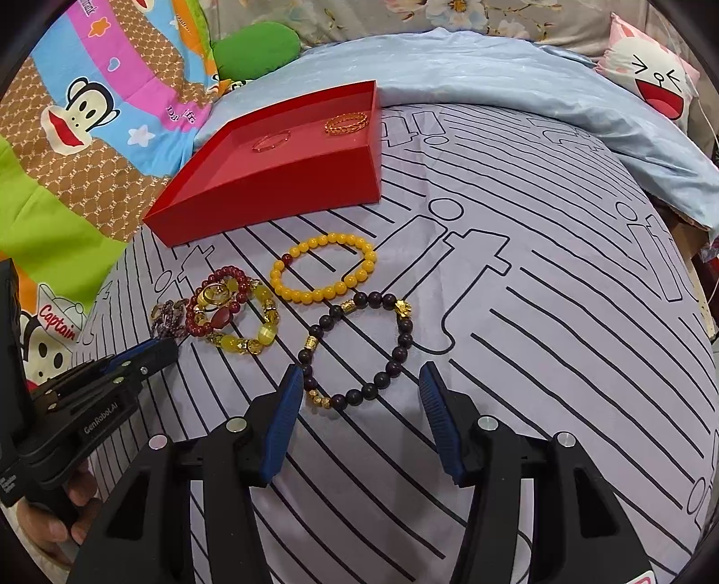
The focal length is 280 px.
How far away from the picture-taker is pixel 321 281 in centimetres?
17.8

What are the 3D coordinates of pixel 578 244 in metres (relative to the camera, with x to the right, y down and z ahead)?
(0.152, -0.041, 0.148)

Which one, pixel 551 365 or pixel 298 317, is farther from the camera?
pixel 298 317

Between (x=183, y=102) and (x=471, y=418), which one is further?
(x=183, y=102)

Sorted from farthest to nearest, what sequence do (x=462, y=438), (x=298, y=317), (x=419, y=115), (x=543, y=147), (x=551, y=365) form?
1. (x=419, y=115)
2. (x=543, y=147)
3. (x=298, y=317)
4. (x=551, y=365)
5. (x=462, y=438)

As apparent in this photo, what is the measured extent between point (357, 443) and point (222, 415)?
0.08 metres

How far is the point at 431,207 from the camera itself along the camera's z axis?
0.635ft

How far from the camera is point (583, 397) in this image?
0.10 meters

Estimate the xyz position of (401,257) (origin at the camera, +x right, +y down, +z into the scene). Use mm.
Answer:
(26, -28, 174)

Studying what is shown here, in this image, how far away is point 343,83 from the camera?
35.9 cm

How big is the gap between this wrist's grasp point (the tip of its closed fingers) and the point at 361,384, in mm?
10

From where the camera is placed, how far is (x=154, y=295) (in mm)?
221

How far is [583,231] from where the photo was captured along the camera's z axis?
151 mm

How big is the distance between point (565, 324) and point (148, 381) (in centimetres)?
29.2

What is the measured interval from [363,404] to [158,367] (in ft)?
0.47

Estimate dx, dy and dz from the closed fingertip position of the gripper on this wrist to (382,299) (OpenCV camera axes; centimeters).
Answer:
(1.1, -3.8, 2.8)

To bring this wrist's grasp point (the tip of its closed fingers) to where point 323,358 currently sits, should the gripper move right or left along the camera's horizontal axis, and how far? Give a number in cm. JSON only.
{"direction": "left", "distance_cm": 2.2}

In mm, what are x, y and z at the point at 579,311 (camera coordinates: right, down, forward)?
(127, 5, 125)

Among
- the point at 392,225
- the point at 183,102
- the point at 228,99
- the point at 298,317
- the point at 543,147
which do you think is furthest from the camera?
the point at 228,99

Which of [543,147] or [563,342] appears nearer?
[563,342]

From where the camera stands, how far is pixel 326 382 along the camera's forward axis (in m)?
0.14

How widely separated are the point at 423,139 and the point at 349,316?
0.22 m

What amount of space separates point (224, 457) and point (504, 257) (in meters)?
0.17

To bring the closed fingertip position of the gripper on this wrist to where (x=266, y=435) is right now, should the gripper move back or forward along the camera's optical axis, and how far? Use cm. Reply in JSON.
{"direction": "back", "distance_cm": 5.4}

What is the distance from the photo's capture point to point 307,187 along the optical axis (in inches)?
7.66

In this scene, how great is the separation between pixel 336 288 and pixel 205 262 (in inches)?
5.53

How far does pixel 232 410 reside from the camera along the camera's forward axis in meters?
0.14
